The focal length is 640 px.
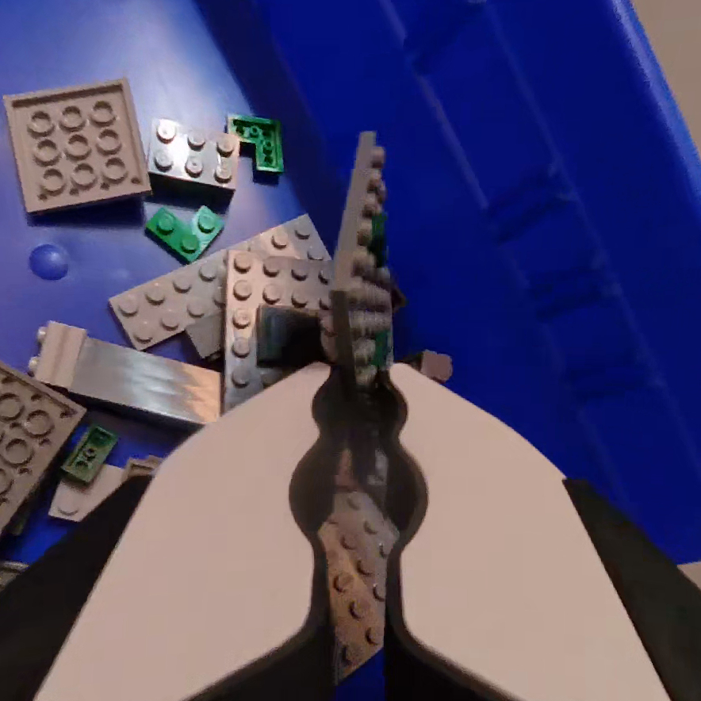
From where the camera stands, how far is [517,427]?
0.19 meters

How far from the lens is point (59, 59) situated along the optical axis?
19.1 cm

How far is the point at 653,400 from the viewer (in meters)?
0.15

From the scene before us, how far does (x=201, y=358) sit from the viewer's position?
17.9cm

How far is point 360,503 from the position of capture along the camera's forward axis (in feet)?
0.57

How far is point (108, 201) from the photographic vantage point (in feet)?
0.59

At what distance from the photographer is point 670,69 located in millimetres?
275
